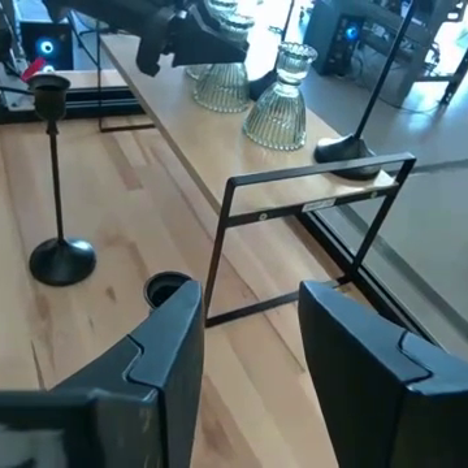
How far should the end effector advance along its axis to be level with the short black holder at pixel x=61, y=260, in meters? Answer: 0.31 meters.
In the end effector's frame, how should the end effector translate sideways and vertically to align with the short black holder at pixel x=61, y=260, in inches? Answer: 7 inches left, 5 inches down.
